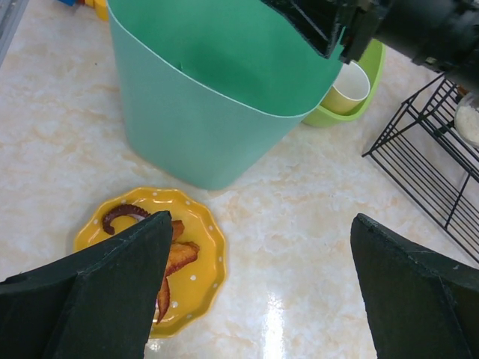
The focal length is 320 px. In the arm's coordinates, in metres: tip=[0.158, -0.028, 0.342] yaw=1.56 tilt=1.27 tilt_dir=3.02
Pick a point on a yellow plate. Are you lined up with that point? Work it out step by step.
Yellow plate: at (196, 280)
Going straight down, the gripper lands at: (176, 279)
Gap right in the image ≈ 0.027 m
Gap up in the image ≈ -0.002 m
Image right, in the arm's axes = (cos(yaw), sin(yaw)) = (cos(1.56), sin(1.56)) = (0.011, 1.000)
Image up, in the arm's axes = (-sin(yaw), cos(yaw)) = (-1.000, 0.011)
Move = gap right × image right + gap up × image up = 0.027 × (0.011, 1.000) + (-0.002) × (-1.000, 0.011) = (0.002, 0.027) m
Target = tip + move = (0.158, -0.028) + (0.002, 0.027) = (0.160, -0.001) m
Distance to move = √(0.002² + 0.027²) = 0.027 m
Lined up (within 0.02 m)? 0.027 ≥ 0.02, so no
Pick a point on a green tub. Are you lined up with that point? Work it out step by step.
Green tub: at (225, 78)
Going straight down, the gripper lands at: (176, 279)
Gap right in the image ≈ 0.046 m
Gap up in the image ≈ 0.319 m
Image right, in the arm's axes = (cos(yaw), sin(yaw)) = (cos(1.56), sin(1.56)) = (0.011, 1.000)
Image up, in the arm's axes = (-sin(yaw), cos(yaw)) = (-1.000, 0.011)
Move = gap right × image right + gap up × image up = 0.046 × (0.011, 1.000) + 0.319 × (-1.000, 0.011) = (-0.318, 0.050) m
Target = tip + move = (0.158, -0.028) + (-0.318, 0.050) = (-0.160, 0.022) m
Distance to move = √((-0.318)² + 0.050²) = 0.322 m
Lined up (within 0.02 m)? 0.322 ≥ 0.02, so no
